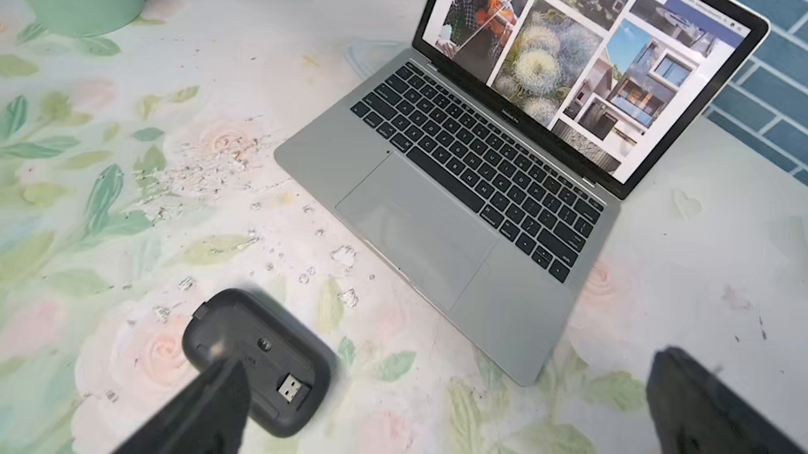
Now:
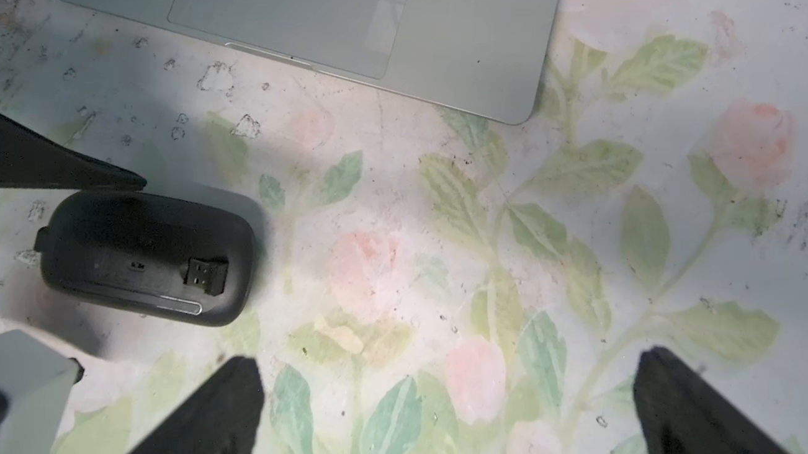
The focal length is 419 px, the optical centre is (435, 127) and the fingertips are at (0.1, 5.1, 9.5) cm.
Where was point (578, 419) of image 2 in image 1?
out of view
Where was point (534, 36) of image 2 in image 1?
[548, 332]
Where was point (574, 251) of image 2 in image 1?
out of view
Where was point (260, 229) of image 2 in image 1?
[332, 376]
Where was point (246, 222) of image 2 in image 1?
[328, 367]
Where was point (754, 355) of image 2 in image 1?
out of view
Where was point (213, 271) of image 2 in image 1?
[299, 391]
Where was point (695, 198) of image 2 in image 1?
out of view
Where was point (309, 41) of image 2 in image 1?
[411, 264]
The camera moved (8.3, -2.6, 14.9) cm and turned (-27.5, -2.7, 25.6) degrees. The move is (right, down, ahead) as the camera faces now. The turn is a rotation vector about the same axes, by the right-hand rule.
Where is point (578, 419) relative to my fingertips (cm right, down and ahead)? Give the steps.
Same point in image 1: out of view, so can't triangulate
Estimated depth ≈ 21.4 cm
Right of the camera ≈ 7.3 cm
Down from the camera ≈ 13.9 cm
From the fingertips = (right, down, depth) - fingertips = (7.3, 13.9, 21.4) - (0.1, 5.1, 9.5) = (7.2, 8.8, 11.9) cm
If I closed now, would that point be between the fingertips? no
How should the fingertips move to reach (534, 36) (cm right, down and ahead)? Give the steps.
Same point in image 1: (548, 332)
Lens distortion: small, but non-square pixels can throw off triangulation
Estimated depth ≈ 24.2 cm
Right of the camera ≈ 5.7 cm
Down from the camera ≈ -4.9 cm
From the fingertips = (right, down, depth) - fingertips = (5.7, -4.9, 24.2) - (0.1, 5.1, 9.5) = (5.6, -10.0, 14.7) cm
If I closed now, would that point be between the fingertips? no
